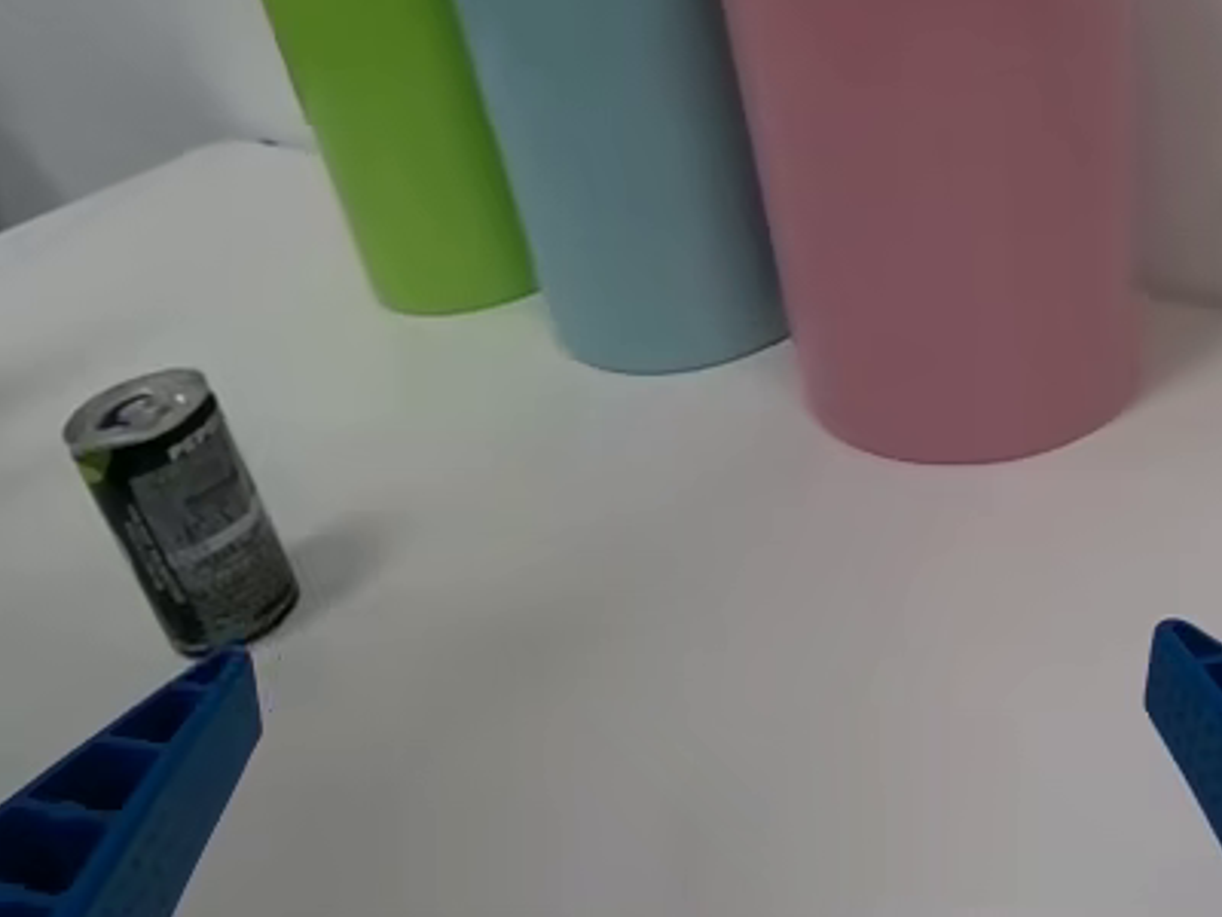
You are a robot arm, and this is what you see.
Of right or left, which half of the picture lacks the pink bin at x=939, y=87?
Left.
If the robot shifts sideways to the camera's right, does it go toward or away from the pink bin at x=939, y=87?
Toward.
